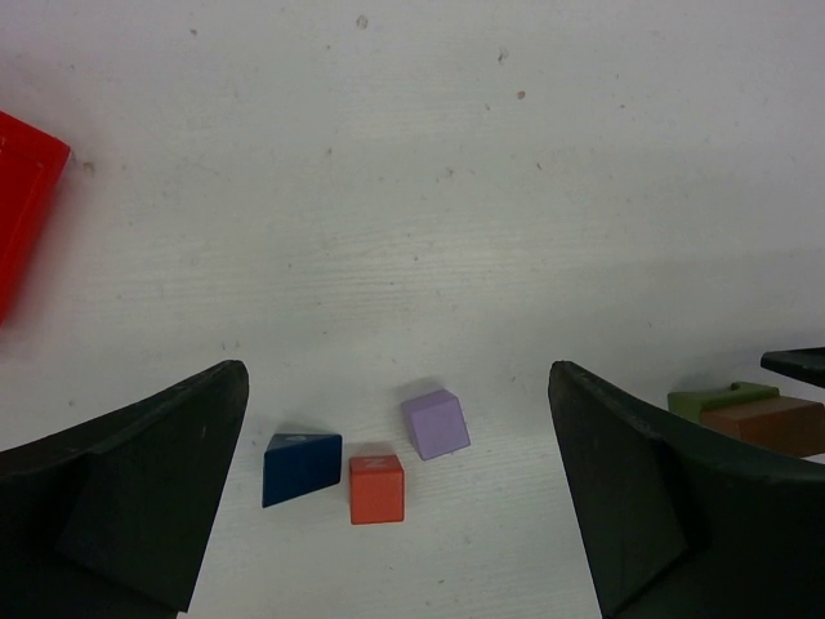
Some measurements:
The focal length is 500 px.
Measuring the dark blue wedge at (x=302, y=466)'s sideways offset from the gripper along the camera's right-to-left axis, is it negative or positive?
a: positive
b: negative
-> a
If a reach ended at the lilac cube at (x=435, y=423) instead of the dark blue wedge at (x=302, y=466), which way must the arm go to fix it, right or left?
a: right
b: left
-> b
